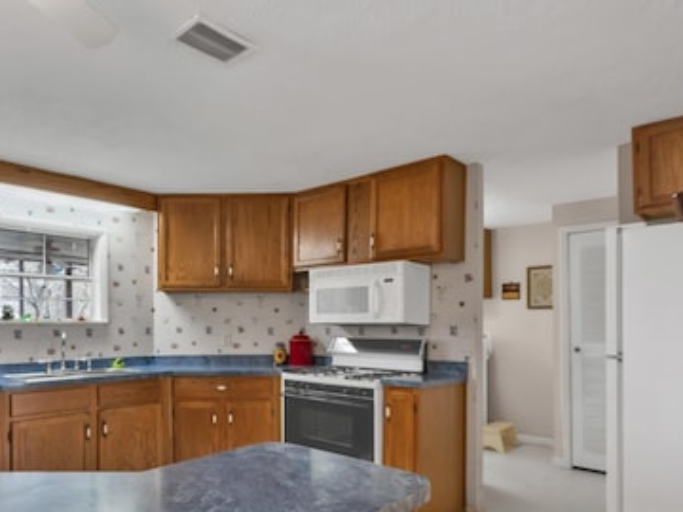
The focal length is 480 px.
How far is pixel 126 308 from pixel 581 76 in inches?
132

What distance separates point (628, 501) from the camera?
221 cm

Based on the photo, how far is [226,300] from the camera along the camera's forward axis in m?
4.13

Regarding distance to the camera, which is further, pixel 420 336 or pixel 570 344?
pixel 570 344

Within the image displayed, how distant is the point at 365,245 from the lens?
361 centimetres

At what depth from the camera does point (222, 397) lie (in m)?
3.47

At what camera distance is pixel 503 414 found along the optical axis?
5.45 meters

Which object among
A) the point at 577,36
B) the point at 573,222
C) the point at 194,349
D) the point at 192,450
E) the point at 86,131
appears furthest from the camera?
the point at 573,222

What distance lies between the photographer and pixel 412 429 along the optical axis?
2858 mm

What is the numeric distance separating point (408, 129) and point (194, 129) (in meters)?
1.18

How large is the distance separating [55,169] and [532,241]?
14.9 feet

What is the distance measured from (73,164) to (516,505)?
3.86m

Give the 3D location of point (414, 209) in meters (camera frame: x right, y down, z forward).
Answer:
(0.44, -0.28, 3.40)

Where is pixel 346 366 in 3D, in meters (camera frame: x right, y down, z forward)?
(0.01, 0.89, 3.81)

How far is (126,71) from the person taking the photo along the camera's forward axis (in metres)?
1.97

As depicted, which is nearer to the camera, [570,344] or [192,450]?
[192,450]

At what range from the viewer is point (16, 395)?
8.22ft

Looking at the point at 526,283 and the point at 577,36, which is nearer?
the point at 577,36

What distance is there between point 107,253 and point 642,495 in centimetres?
370

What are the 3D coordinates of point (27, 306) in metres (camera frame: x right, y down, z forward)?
(-2.37, 0.37, 3.28)

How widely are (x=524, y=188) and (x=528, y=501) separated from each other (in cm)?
237

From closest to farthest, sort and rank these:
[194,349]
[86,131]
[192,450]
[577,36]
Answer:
[577,36]
[86,131]
[192,450]
[194,349]

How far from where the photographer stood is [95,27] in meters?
1.22
